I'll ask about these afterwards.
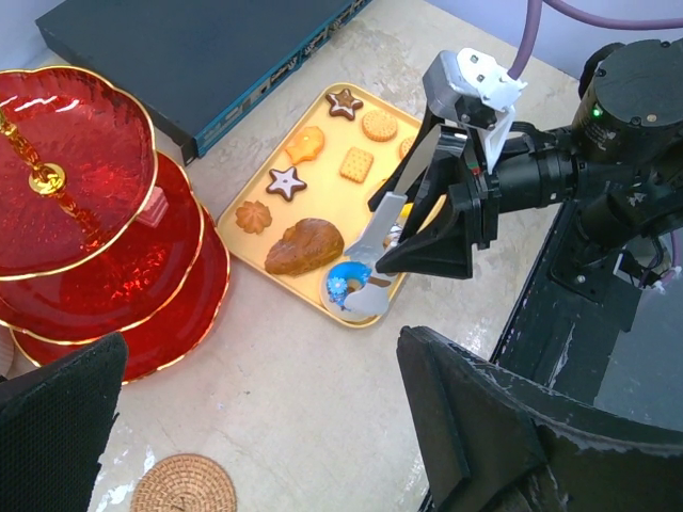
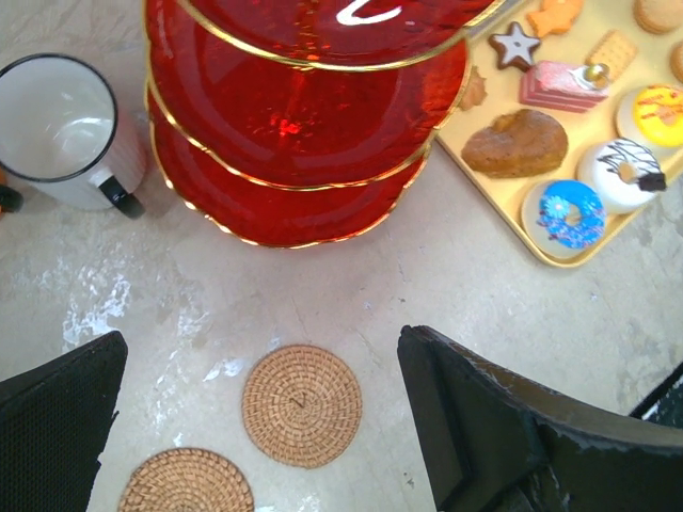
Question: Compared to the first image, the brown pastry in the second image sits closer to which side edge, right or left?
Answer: right

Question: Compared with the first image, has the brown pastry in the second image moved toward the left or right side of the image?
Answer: right

